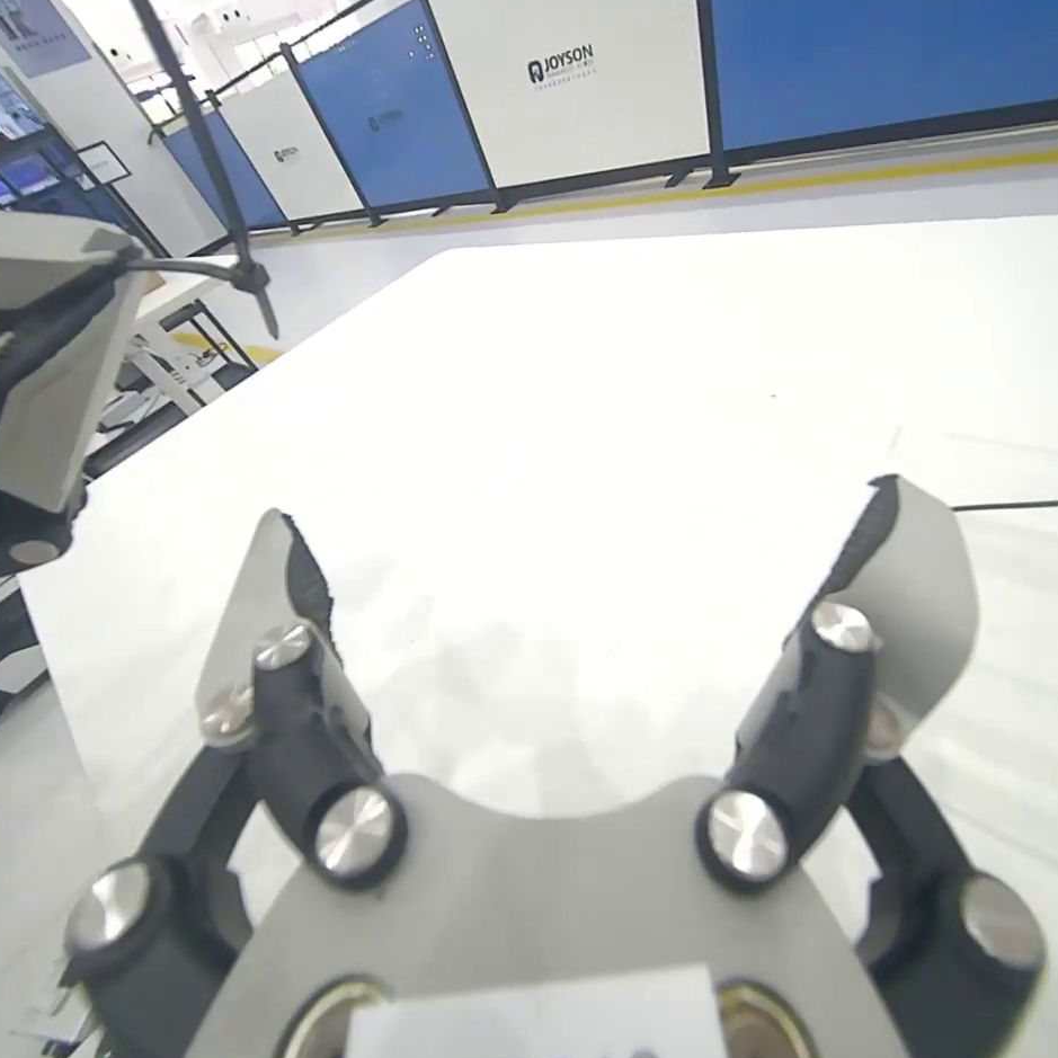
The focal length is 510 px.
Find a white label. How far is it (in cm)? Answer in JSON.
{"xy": [638, 1040], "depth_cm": 4.2}
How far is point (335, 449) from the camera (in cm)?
39.9
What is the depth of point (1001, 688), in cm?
16.5
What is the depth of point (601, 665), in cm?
20.9
